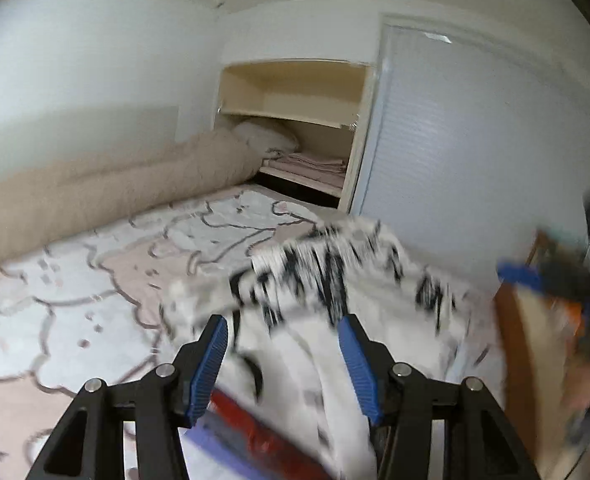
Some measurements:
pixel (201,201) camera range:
96 cm
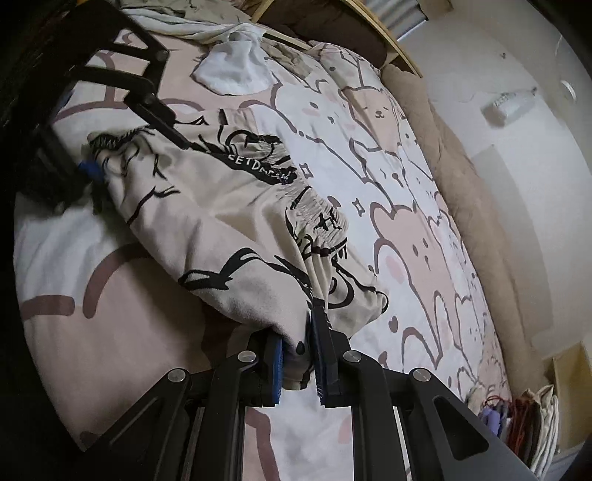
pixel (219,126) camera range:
17 cm
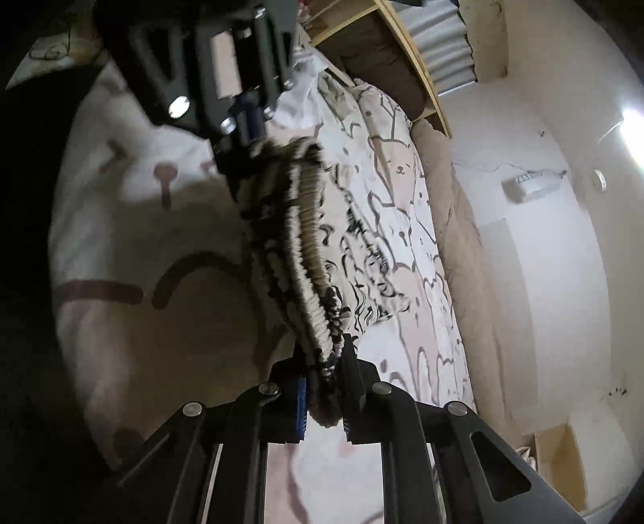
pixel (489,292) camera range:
102 cm
